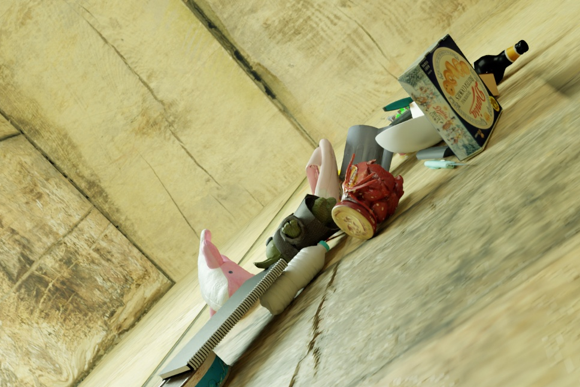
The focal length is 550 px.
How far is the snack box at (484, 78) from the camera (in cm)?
96.2
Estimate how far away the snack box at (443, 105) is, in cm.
77.7
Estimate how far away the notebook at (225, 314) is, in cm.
80.6
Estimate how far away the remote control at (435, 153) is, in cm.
85.5
